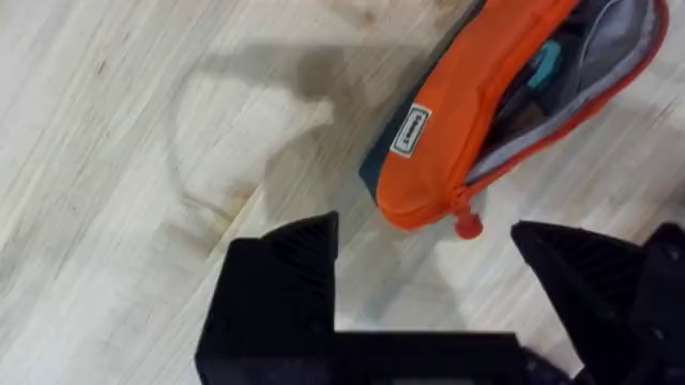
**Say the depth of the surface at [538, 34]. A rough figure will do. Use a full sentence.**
Relative to the camera, the surface at [538, 34] sits at a depth of 23 cm.

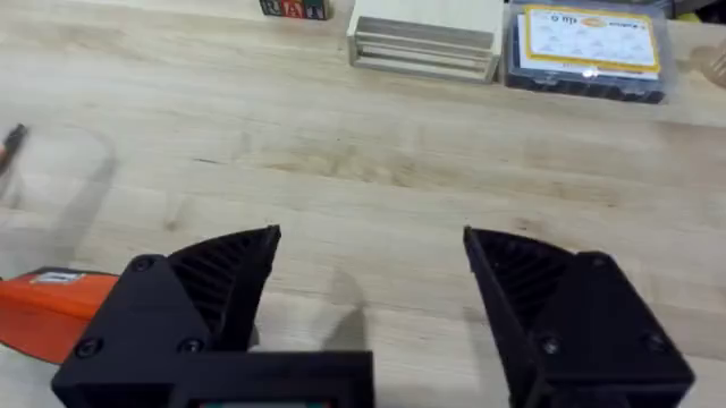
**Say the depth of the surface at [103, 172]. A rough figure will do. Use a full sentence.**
Relative to the camera, the surface at [103, 172] sits at a depth of 47 cm.

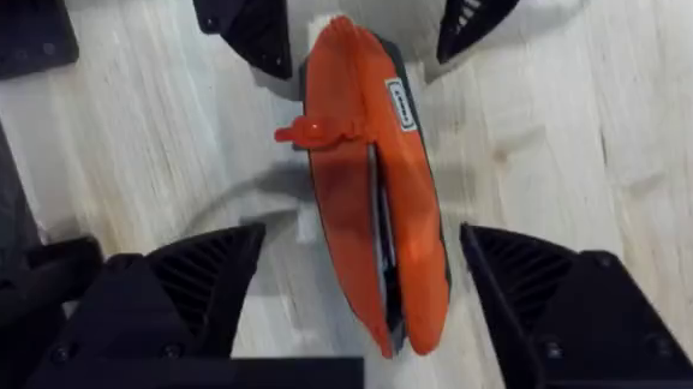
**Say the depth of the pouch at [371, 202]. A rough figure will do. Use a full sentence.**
Relative to the camera, the pouch at [371, 202] sits at a depth of 25 cm.

